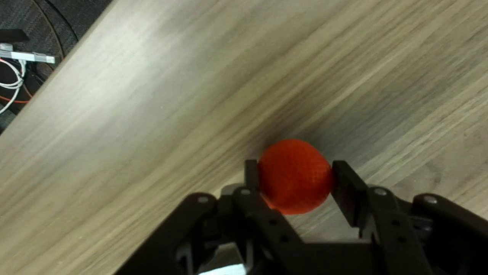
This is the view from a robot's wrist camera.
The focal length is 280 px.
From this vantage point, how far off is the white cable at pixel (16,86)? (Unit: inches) 48.4 inches
